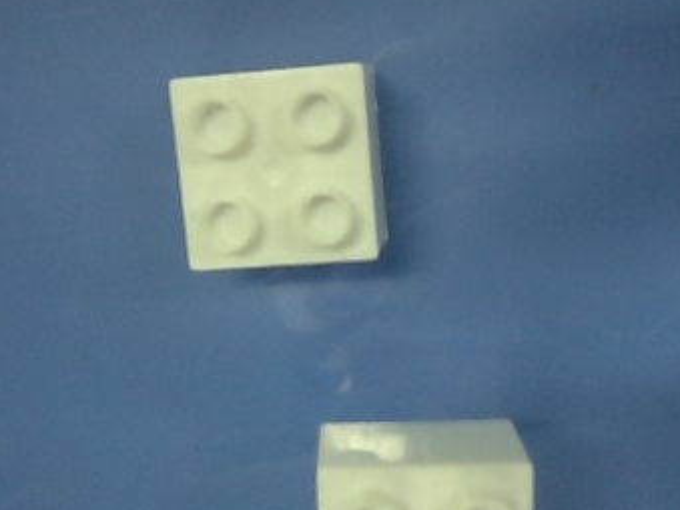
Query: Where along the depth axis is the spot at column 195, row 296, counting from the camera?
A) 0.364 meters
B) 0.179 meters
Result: B
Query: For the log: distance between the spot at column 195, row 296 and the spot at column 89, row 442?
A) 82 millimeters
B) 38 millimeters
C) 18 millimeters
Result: B
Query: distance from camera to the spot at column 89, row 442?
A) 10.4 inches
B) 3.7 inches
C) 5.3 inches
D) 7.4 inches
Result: D
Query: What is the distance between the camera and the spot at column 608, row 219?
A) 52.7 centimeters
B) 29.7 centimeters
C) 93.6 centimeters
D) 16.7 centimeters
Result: D
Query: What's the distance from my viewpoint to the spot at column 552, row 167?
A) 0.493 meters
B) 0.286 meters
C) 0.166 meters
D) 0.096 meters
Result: C
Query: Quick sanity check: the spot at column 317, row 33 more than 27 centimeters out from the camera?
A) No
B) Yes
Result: A
